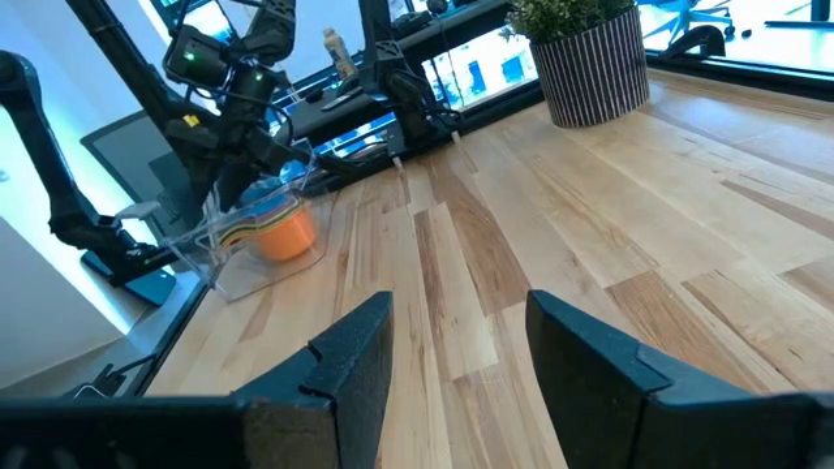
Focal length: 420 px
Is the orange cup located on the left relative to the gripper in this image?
Yes
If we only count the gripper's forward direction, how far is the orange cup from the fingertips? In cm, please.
Approx. 38.8 cm
